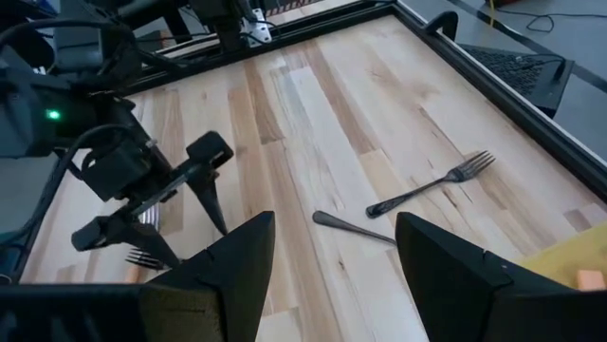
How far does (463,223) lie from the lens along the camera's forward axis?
1.158 ft

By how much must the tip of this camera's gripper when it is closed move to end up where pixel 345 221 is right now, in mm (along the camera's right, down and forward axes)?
(37, 43, 273)

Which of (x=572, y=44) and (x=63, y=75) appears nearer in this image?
(x=63, y=75)

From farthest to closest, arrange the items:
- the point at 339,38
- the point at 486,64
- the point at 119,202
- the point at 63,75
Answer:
the point at 486,64
the point at 339,38
the point at 119,202
the point at 63,75

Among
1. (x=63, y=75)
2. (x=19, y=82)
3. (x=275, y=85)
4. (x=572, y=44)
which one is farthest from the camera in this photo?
(x=572, y=44)

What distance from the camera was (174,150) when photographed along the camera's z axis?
535 mm

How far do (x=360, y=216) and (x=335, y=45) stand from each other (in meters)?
0.43

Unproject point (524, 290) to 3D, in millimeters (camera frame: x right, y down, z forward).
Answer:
(41, 22, 58)

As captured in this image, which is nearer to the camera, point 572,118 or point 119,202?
point 119,202

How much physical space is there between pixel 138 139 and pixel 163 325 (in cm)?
30.4

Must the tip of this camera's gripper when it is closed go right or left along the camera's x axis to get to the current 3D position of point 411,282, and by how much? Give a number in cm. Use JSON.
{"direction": "right", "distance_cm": 2.1}

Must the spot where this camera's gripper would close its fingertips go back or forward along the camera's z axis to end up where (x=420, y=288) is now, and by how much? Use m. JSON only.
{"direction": "back", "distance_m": 0.022}

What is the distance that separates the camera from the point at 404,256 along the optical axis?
0.321ft

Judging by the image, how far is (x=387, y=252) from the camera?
0.35m

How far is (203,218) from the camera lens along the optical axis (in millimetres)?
428

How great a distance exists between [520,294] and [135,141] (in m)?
0.32

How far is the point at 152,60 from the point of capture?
654 mm

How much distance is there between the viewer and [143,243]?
332mm

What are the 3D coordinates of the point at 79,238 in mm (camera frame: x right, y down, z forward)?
(-236, 69, 314)

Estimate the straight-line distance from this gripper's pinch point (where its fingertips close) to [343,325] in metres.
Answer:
0.24

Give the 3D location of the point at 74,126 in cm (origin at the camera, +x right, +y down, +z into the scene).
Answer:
(-21.7, -4.2, 28.4)

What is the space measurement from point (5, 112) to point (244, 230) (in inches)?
11.49

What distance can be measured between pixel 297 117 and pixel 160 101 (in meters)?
0.32

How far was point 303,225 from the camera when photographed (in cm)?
39.2

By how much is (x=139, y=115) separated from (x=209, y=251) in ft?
2.16

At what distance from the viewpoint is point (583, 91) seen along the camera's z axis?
1.58 meters

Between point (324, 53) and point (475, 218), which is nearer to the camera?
point (475, 218)
